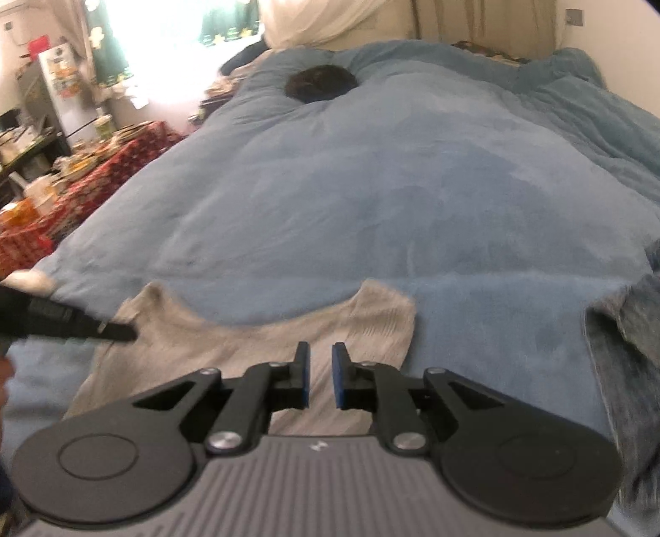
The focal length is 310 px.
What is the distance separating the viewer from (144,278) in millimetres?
313

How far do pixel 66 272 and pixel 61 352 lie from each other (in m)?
0.168

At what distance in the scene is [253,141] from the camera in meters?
0.594

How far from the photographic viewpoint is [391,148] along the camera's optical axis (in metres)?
0.394

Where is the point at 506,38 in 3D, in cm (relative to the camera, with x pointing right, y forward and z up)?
(90.1, 107.7, 115.8)

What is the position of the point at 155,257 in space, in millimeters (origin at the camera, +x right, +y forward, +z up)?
(-211, 339, 15)

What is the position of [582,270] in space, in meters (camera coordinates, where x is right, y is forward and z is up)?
(0.197, 0.187, 0.000)

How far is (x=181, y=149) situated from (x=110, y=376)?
0.616m

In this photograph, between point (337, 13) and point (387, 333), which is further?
point (337, 13)

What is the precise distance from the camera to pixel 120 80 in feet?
6.281

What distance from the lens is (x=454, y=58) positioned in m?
1.005

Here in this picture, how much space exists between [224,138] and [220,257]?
45.3cm

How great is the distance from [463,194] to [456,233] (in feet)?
0.196

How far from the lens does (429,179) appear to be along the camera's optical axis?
314mm

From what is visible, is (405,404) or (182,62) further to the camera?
(182,62)

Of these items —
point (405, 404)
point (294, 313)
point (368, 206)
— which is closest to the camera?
point (405, 404)

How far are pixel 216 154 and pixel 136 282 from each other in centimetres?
35.2

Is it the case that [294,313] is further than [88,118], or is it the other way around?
[88,118]

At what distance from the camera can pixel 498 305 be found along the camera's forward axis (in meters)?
0.187

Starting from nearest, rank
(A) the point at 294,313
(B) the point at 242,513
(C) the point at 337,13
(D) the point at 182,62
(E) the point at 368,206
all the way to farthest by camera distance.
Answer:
(B) the point at 242,513, (A) the point at 294,313, (E) the point at 368,206, (C) the point at 337,13, (D) the point at 182,62

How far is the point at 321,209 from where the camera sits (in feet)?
1.053

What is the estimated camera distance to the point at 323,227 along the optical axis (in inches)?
11.67

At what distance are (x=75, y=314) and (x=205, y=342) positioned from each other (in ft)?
0.350
